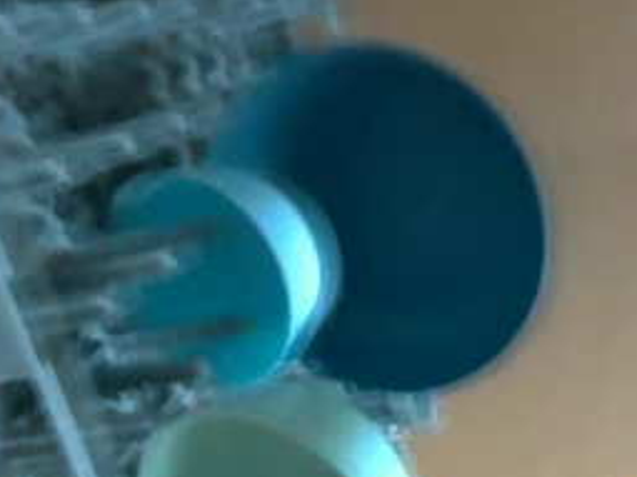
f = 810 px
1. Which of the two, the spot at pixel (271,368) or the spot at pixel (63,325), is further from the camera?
spot at pixel (271,368)
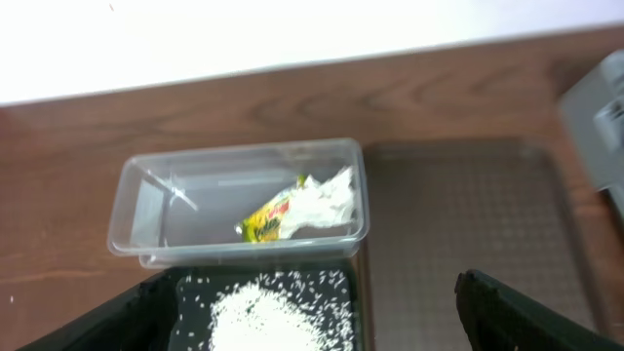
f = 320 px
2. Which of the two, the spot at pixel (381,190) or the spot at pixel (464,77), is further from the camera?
spot at pixel (464,77)
